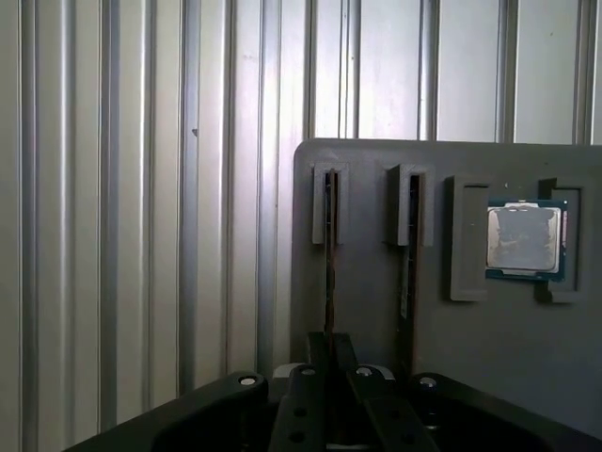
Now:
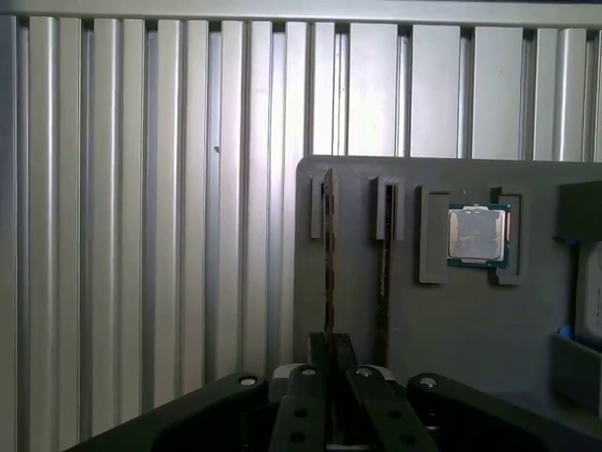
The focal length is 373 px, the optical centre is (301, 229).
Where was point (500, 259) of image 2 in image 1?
[555, 270]
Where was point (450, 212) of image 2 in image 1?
[488, 210]
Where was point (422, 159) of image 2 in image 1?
[453, 144]
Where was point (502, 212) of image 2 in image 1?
[557, 210]
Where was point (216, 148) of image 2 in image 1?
[194, 131]
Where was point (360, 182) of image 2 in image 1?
[375, 172]
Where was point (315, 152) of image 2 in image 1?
[318, 133]
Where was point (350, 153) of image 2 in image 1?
[361, 134]
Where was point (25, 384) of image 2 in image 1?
out of view
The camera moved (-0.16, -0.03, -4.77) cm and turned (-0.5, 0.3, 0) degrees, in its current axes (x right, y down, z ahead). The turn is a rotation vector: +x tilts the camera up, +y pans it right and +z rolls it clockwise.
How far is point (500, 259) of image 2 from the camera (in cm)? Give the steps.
Same point in image 1: (555, 270)
Lens distortion: small
Without the rotation = (555, 270) rotated by (0.5, -0.3, 0) degrees = (552, 267)
Shift in x = 552 − 500 = 52 px
Pixels from centre = 552 − 301 = 251 px
Depth = (focal length × move right − pixels from centre × move ahead) / shift = (373 × (-0.16) − 251 × (-4.77)) / 52 = (-59.68 − (-1197.27)) / 52 = 1137.59 / 52 = 21.9 cm
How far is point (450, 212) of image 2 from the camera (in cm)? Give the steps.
Same point in image 1: (488, 210)
Lens distortion: small
Without the rotation = (488, 210) rotated by (0.5, -0.3, 0) degrees = (486, 207)
Shift in x = 486 − 450 = 36 px
Pixels from centre = 486 − 301 = 185 px
Depth = (focal length × move right − pixels from centre × move ahead) / shift = (373 × (-0.16) − 185 × (-4.77)) / 36 = (-59.68 − (-882.45)) / 36 = 822.77 / 36 = 22.9 cm
